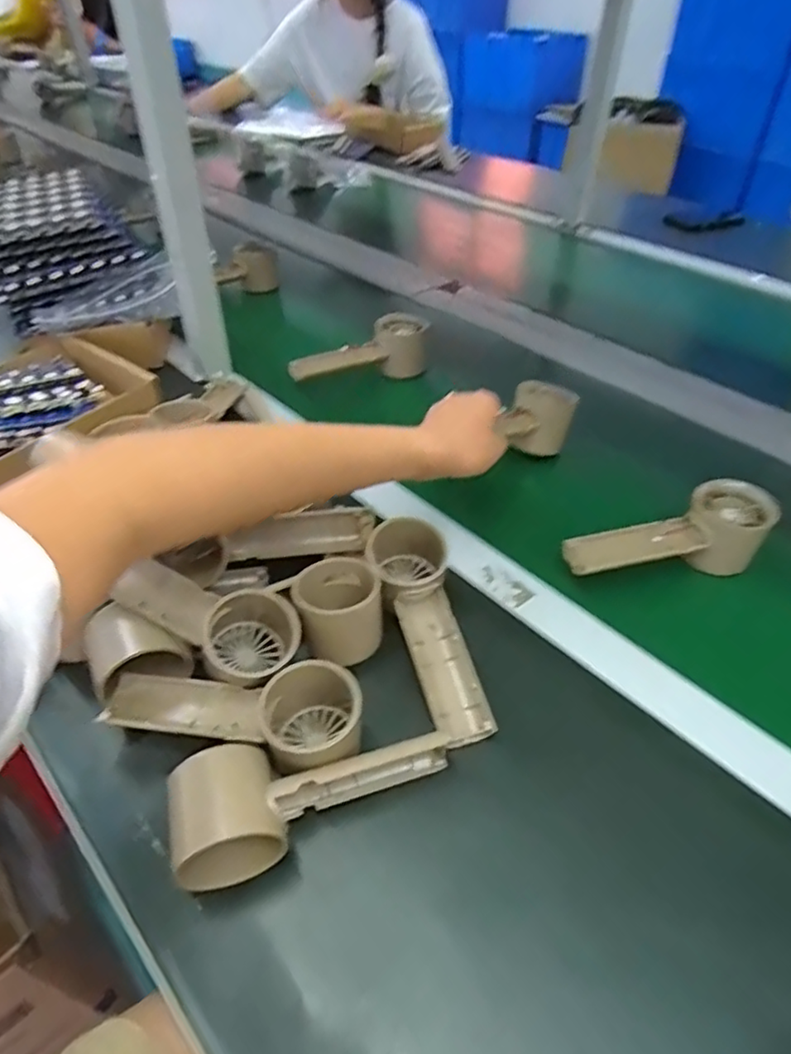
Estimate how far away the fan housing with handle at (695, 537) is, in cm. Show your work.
Edges: (562, 542), (763, 542)
True span ≈ 15.9 cm
Apparent span = 763 - 562 = 201 px
Focal length ≈ 620 px
Depth = focal length × true span / apparent span = 620 × 15.9 / 201 = 49.0 cm
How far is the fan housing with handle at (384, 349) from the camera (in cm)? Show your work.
Edges: (290, 363), (427, 360)
True span ≈ 15.6 cm
Apparent span = √((427 - 290)² + (363 - 360)²) = 137 px
Depth = focal length × true span / apparent span = 620 × 15.6 / 137 = 70.6 cm
